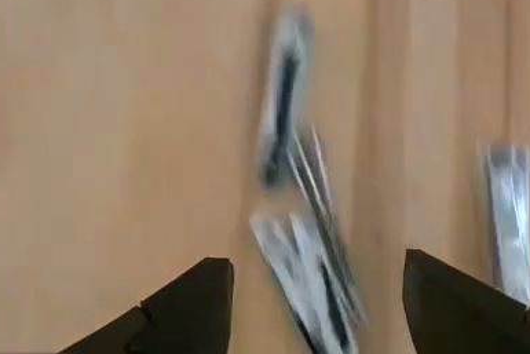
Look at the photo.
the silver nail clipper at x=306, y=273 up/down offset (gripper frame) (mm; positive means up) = -41
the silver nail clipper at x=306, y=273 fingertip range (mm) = 77
